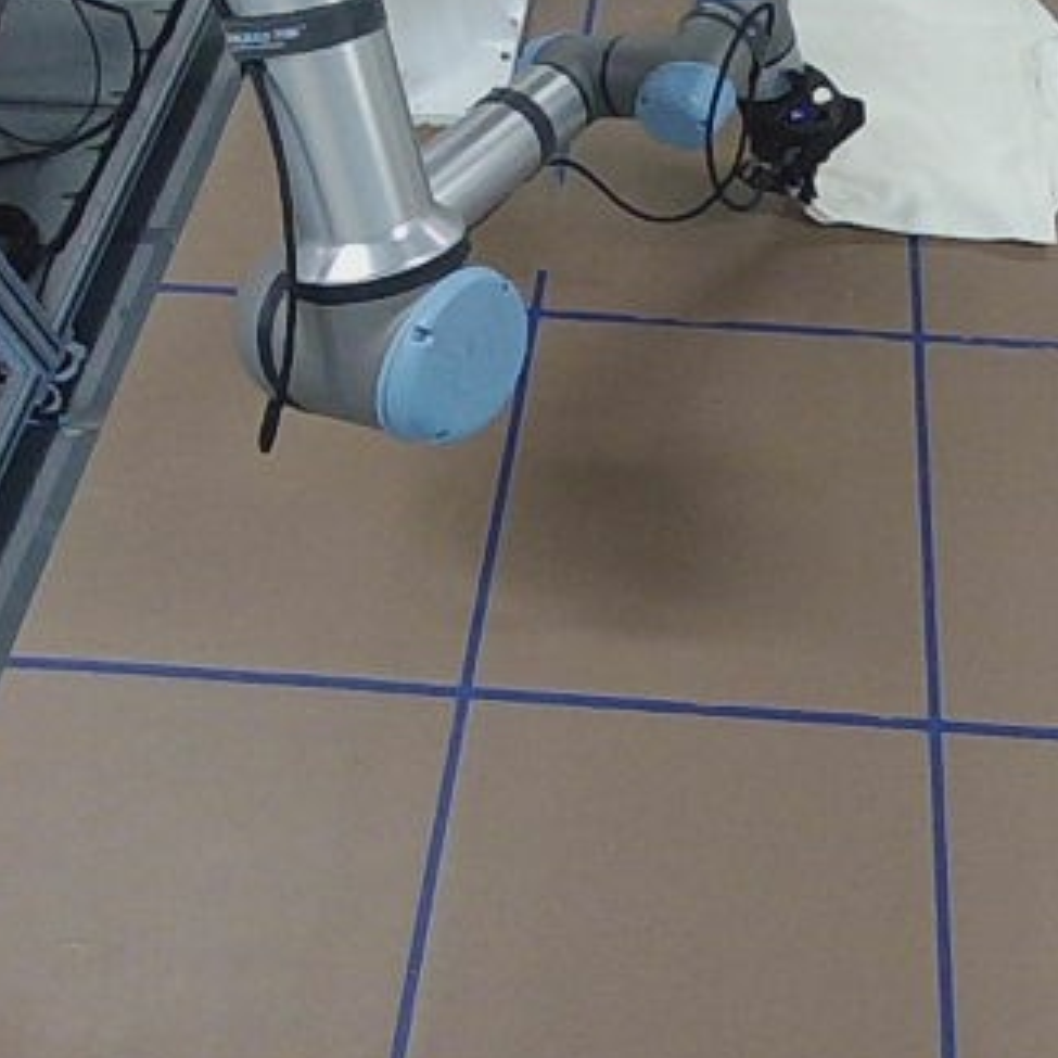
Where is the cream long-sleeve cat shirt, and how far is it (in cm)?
(958, 76), 146.2 cm
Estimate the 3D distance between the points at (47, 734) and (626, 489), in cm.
53.0
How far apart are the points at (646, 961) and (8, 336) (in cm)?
166.1
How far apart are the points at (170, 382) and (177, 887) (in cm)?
48.7
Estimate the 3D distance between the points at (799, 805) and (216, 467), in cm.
62.7
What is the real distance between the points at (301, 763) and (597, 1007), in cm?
30.9
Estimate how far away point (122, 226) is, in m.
2.381
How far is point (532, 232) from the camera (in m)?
1.318
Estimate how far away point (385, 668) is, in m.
1.036
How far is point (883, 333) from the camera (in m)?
1.247
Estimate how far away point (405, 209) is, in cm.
72.9
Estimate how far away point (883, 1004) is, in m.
0.890
